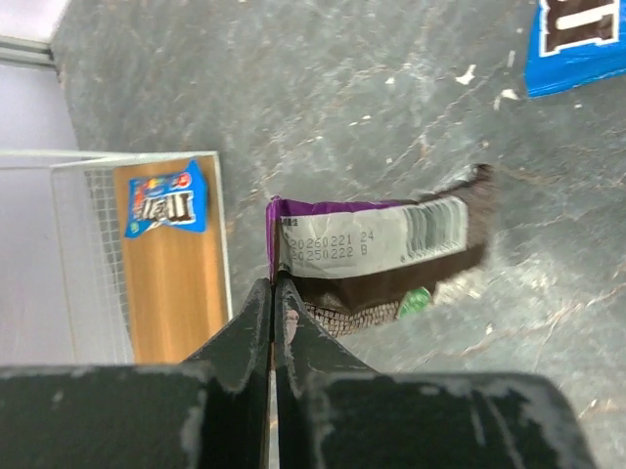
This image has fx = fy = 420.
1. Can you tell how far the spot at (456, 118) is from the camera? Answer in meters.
0.243
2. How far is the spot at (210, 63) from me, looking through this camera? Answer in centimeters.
36.6
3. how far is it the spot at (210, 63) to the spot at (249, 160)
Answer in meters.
0.098
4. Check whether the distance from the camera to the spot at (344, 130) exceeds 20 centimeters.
yes
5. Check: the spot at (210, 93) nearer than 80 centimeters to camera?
yes
